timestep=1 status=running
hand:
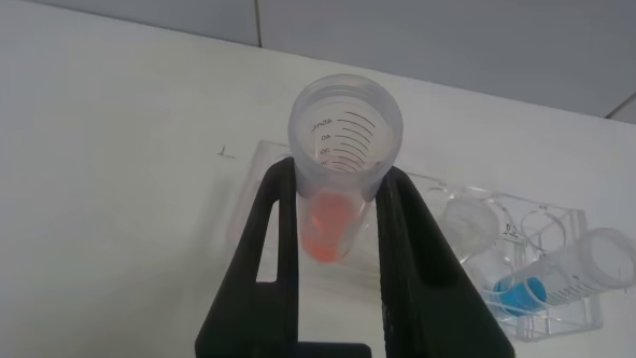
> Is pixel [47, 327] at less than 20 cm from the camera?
no
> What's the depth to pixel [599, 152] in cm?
Maybe 37.2 cm.
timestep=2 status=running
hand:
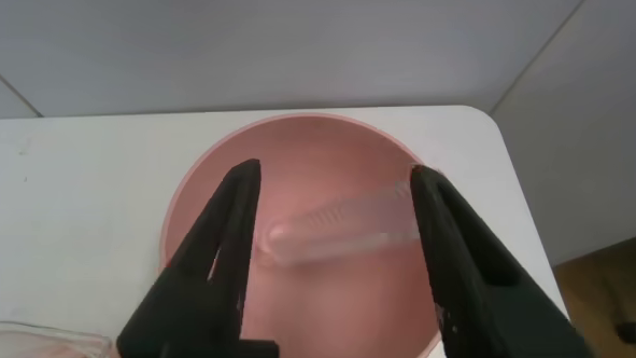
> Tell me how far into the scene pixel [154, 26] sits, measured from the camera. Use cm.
Depth: 21.8 cm.
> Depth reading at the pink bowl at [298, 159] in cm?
22.3 cm.
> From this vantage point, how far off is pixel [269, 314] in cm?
Pixel [269, 314] sits about 21.8 cm away.
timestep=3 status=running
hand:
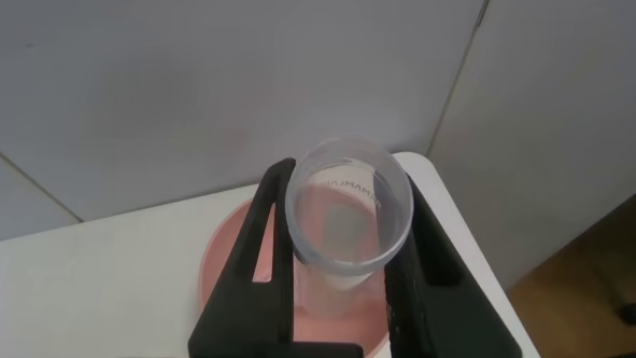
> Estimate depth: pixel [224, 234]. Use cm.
I'd estimate 27.1 cm.
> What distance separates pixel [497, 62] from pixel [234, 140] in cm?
Estimated: 25.5 cm.
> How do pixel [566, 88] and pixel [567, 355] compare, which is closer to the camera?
Pixel [566, 88], by the look of it.
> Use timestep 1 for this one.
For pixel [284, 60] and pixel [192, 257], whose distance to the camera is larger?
I think pixel [284, 60].
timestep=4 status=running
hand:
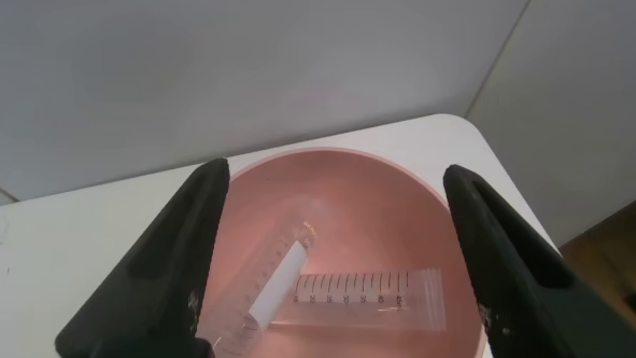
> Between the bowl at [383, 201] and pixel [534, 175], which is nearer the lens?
The nearer one is the bowl at [383, 201].
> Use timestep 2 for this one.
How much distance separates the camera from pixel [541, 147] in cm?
About 38.6 cm.
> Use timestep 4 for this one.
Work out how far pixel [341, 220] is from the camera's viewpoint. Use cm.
The camera is 22.8 cm from pixel [341, 220].
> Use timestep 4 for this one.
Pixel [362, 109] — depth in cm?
It's about 29.3 cm away.
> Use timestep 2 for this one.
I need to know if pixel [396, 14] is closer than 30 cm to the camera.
yes
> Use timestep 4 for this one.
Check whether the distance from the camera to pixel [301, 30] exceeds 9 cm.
yes
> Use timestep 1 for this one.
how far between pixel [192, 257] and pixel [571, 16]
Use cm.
Close to 38.6 cm.
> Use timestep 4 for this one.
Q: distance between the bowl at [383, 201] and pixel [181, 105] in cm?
Around 14.8 cm.
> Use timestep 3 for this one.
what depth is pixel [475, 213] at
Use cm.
It's 58.2 cm away.
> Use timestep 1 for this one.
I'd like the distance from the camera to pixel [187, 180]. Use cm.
31.5 cm.
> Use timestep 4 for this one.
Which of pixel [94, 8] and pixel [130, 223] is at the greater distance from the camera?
Looks like pixel [130, 223].
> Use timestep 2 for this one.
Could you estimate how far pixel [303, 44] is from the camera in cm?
The depth is 24.4 cm.
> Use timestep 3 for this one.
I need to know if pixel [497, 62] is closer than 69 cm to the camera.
yes
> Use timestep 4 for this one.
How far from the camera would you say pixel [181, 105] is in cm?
Pixel [181, 105] sits about 23.5 cm away.
